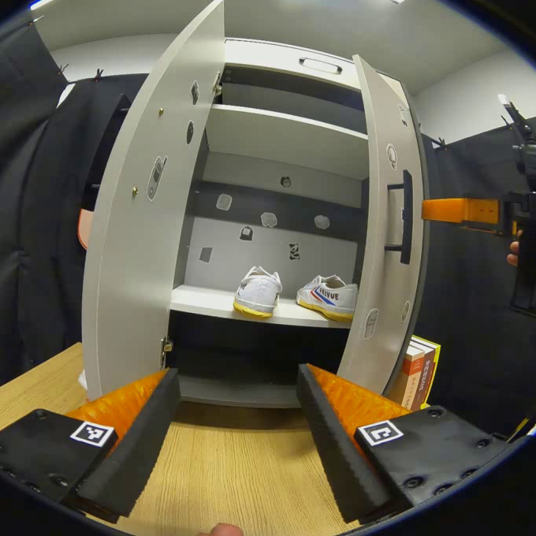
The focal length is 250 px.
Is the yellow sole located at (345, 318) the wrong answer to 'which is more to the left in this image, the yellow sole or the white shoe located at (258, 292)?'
yes
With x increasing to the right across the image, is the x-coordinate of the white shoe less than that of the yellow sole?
yes
